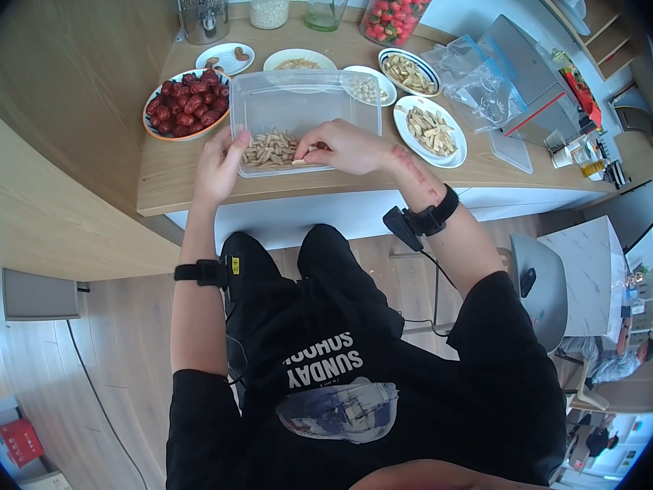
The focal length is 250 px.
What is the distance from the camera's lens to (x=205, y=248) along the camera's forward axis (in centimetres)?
31.5

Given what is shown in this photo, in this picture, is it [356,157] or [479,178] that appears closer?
[356,157]

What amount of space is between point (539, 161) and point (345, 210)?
0.736 m

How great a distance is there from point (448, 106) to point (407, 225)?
44.1 cm

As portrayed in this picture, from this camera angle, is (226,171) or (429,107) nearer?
(226,171)

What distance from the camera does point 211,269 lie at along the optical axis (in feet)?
1.046

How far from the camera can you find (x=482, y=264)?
28.2 centimetres

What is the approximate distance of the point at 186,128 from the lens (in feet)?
1.120

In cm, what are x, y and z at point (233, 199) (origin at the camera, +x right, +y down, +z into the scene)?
(-15.5, -7.7, 40.0)

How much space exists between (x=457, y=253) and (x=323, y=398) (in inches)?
9.98

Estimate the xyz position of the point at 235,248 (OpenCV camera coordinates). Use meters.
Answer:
(-0.239, 0.011, 0.635)

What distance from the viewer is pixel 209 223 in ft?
1.071

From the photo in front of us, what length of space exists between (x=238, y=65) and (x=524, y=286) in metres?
1.006

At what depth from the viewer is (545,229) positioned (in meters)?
1.789

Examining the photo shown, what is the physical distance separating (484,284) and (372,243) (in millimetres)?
1065

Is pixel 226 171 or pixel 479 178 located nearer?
pixel 226 171

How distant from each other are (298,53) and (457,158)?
42.7 cm

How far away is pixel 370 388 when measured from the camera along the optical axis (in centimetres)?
28.0

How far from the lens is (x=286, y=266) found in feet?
3.960

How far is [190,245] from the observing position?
30.8 centimetres

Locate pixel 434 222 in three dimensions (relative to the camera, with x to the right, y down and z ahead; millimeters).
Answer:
(135, -28, 295)
